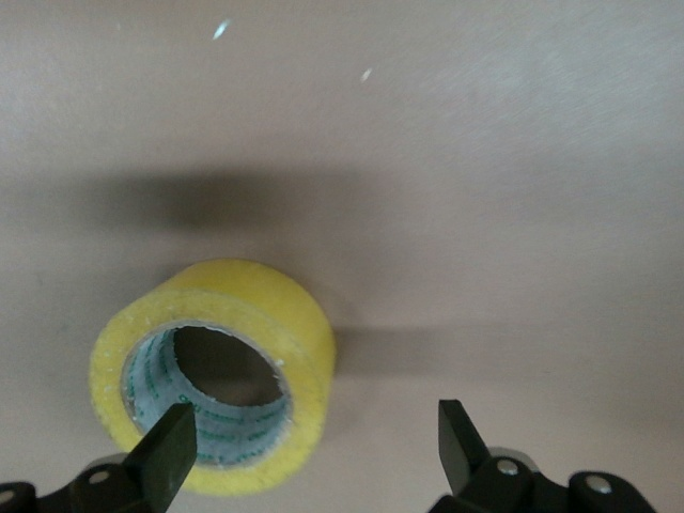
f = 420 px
**Point (646, 323): more than 30 cm from the lens or not? (yes/no)**
no

**Point (639, 239): more than 27 cm from the lens or not? (yes/no)**
no

**Point (639, 471): more than 40 cm from the lens or not? (yes/no)**
no

**Point (353, 304): more than 9.5 cm from the lens or not? (yes/no)**
yes

**Point (190, 405): more than 7 cm from the lens or not? (yes/no)**
yes

